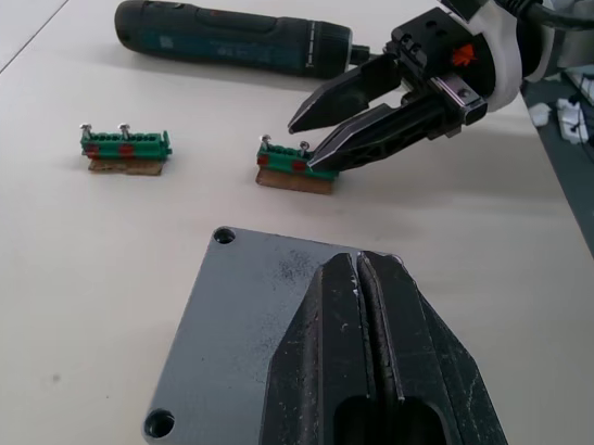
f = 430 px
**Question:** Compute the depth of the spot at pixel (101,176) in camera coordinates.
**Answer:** 25.6 cm

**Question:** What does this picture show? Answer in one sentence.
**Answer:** Robot grippers are working over a pale table that holds small connector-like parts, a flat plate and a handheld power tool.

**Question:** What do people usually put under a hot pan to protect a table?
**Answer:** A trivet or heatproof mat

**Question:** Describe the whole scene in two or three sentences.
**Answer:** A black gripper reaches in from the bottom edge over a flat grey plate with holes in its corners, while a second gripper comes in from the upper right. Two small green parts with screws standing up from them sit on the pale table, each on a brownish base. A dark handheld power tool lies on its side at the back.

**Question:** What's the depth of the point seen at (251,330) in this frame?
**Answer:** 13.5 cm

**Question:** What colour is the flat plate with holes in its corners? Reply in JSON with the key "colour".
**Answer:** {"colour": "grey"}

